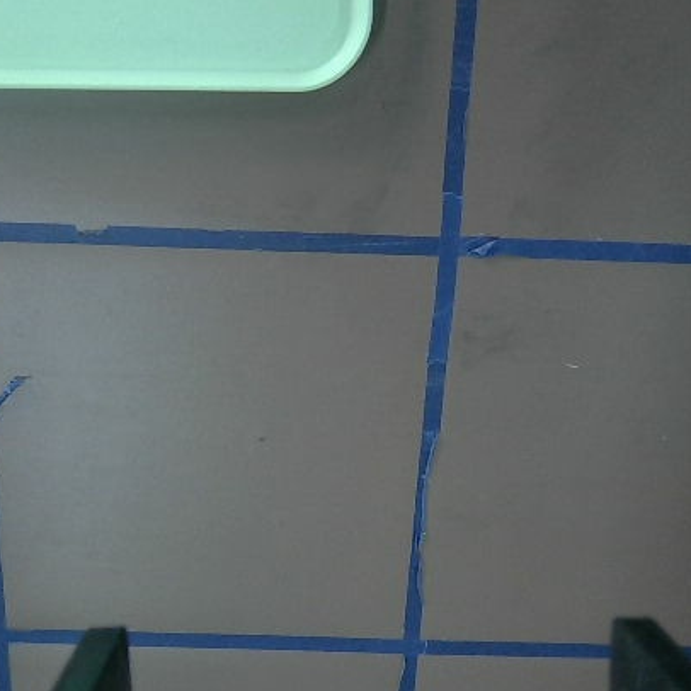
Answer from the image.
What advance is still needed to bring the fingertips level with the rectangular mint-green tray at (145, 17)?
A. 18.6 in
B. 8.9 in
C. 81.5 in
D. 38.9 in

B.

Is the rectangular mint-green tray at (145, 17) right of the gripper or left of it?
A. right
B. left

B.

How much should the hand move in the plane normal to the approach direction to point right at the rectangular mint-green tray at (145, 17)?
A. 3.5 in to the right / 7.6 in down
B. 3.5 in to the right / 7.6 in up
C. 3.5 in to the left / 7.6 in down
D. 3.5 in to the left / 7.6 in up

D.

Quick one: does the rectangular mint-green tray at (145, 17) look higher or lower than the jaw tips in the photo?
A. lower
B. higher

B.

